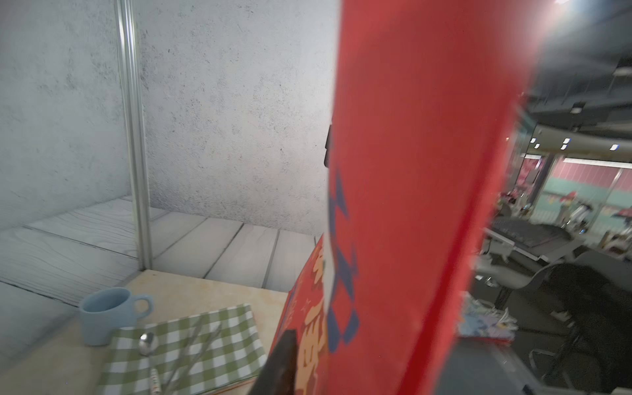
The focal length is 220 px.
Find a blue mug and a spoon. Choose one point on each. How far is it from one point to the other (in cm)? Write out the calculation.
Blue mug: at (102, 314), depth ≈ 48.9 cm
Spoon: at (147, 343), depth ≈ 50.7 cm
Gap in the image plane ≈ 11.1 cm
Depth gap = 50.7 - 48.9 = 1.8 cm
Distance = √(gap in the image plane² + depth gap²) = √(11.1² + 1.8²) = 11.2 cm
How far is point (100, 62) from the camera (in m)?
0.549
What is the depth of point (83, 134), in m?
0.545
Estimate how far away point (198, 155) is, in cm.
69.8
